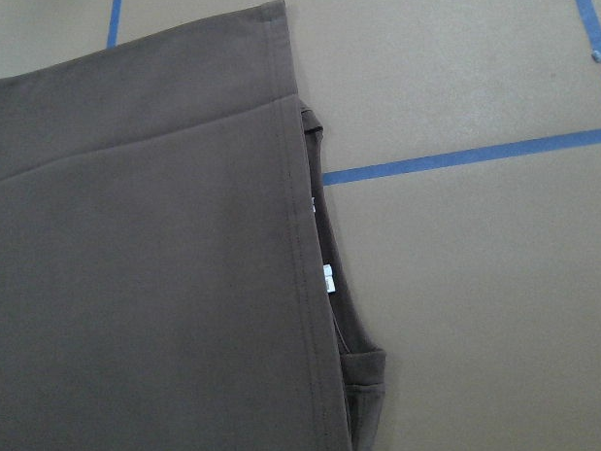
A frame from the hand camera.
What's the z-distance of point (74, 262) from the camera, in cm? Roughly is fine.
36 centimeters
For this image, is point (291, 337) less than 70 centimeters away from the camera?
yes
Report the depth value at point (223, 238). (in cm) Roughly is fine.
33 centimeters
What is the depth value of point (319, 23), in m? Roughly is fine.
0.38 meters
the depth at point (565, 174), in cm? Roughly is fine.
28 centimeters
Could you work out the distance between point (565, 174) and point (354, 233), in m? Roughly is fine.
0.14 meters
